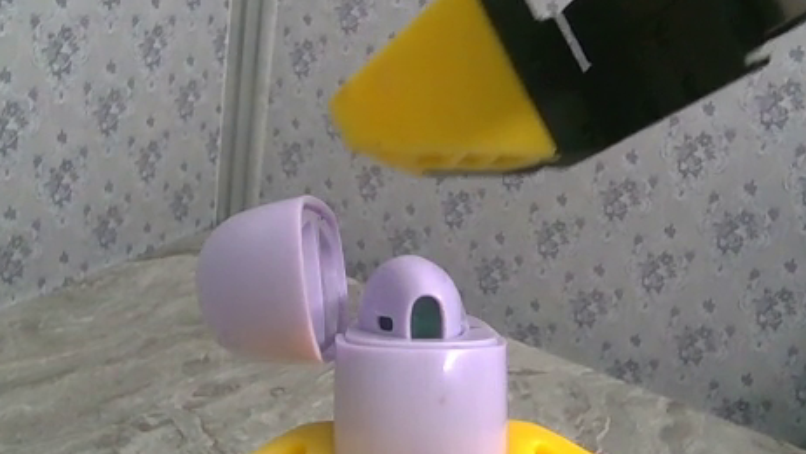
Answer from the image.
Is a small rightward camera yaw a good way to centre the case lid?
no
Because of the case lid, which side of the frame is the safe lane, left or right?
right
